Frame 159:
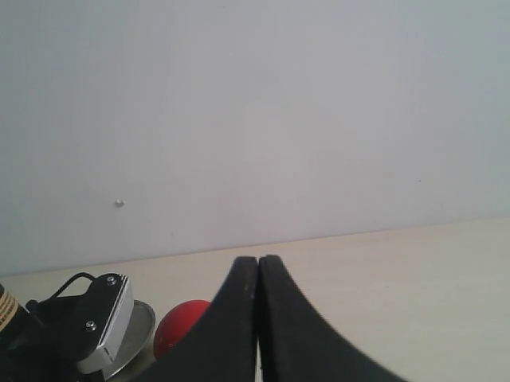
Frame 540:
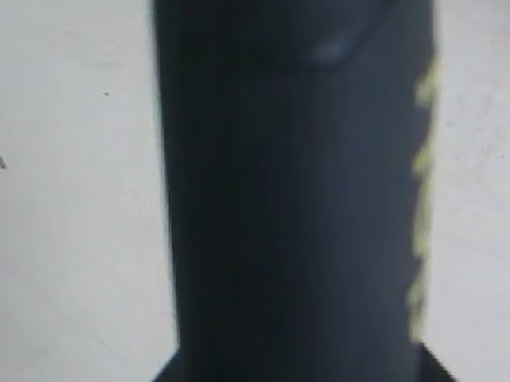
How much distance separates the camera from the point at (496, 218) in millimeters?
223

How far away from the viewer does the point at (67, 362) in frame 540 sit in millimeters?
223

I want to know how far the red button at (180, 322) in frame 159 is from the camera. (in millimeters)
428

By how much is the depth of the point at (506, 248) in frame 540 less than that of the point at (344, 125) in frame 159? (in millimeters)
406

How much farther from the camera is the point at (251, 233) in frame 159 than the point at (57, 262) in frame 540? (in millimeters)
497

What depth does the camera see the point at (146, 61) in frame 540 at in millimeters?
243

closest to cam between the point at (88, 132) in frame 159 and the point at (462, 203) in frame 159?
point at (462, 203) in frame 159

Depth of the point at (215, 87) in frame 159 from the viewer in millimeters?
650

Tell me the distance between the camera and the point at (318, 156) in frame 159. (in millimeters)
652

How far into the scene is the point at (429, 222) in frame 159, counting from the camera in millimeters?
653

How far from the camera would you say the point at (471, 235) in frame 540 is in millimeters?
223

